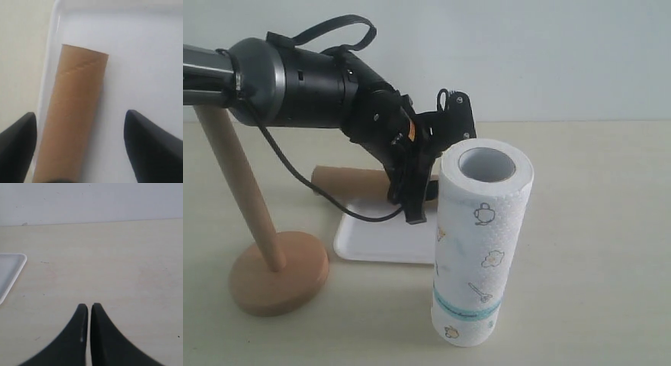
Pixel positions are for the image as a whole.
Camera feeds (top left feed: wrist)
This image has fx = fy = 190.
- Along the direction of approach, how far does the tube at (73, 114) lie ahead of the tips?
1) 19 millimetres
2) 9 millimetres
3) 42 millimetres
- 3)
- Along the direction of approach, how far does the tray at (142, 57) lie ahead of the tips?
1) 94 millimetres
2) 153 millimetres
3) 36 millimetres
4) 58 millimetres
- 1)
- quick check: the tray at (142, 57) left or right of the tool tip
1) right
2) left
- 1)
